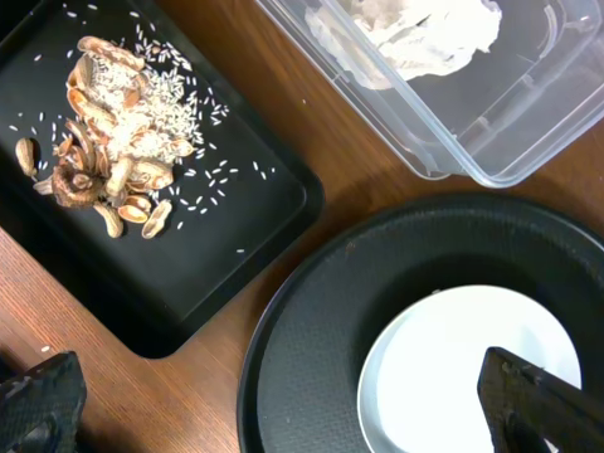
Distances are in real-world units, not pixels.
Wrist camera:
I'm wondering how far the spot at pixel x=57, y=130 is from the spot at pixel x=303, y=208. Just about 20.3 cm.
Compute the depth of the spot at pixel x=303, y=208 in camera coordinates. Around 33.1 cm.
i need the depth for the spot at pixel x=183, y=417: The spot at pixel x=183, y=417 sits about 34.8 cm away.
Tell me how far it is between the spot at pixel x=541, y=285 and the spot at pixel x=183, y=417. That's roughly 32.8 cm.
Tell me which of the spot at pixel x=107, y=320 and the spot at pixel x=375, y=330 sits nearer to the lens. I'd say the spot at pixel x=107, y=320.
